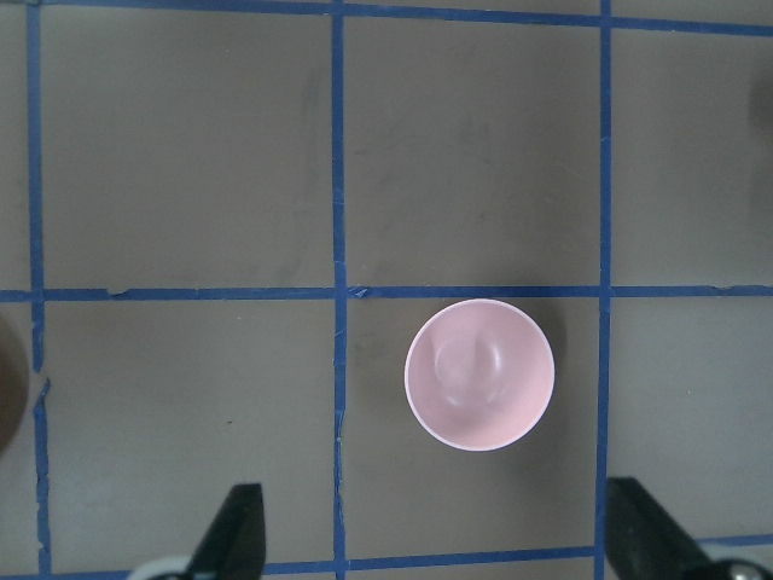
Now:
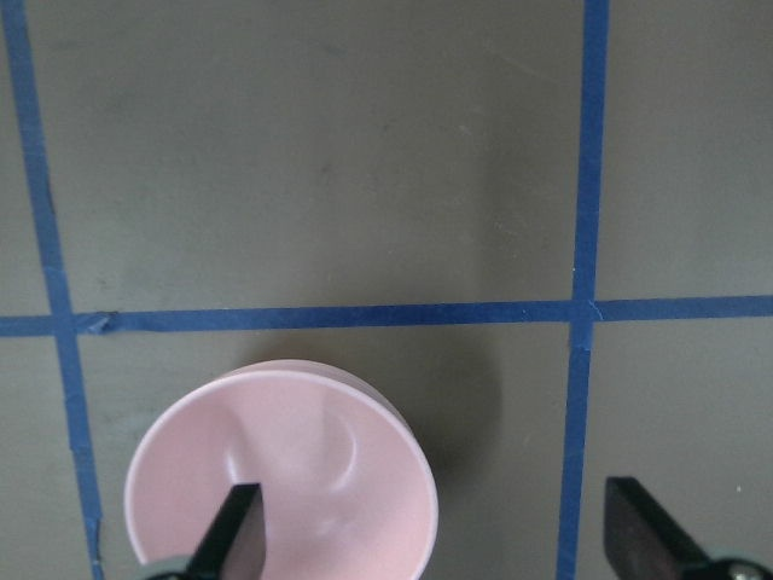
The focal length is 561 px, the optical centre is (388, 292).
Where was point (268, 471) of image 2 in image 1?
[442, 379]
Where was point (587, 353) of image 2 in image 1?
[608, 313]
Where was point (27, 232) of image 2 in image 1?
[329, 243]
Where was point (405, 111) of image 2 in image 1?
[520, 191]
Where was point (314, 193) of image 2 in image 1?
[476, 228]
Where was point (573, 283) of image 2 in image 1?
[600, 276]
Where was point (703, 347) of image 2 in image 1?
[664, 311]
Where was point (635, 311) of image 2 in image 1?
[630, 291]
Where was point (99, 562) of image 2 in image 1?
[340, 439]
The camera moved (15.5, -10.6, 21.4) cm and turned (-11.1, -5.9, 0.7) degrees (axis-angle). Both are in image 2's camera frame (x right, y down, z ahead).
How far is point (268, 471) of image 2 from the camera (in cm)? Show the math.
Same point in image 1: (442, 379)
Lens distortion: small
Without the rotation = (442, 379) rotated by (11.1, 5.9, -0.7) degrees = (501, 269)
Disparity in x = 501 − 268 = 233 px
Pixels from centre = 501 − 388 = 113 px
Depth = (focal length × move right − pixels from centre × move ahead) / disparity = (561 × 15.5 − 113 × 21.4) / 233 = (8695.5 − 2418.2) / 233 = 6277.3 / 233 = 26.9 cm
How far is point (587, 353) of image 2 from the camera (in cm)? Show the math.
Same point in image 1: (608, 313)
Lens distortion: small
Without the rotation = (608, 313) rotated by (11.1, 5.9, -0.7) degrees = (681, 199)
Disparity in y = 199 − 353 = -154 px
Pixels from centre = 199 − 292 = -93 px
Depth = (focal length × move down − pixels from centre × move ahead) / disparity = (561 × (-10.6) − (-93) × 21.4) / (-154) = (-5946.6 − (-1990.2)) / (-154) = -3956.4 / (-154) = 25.7 cm
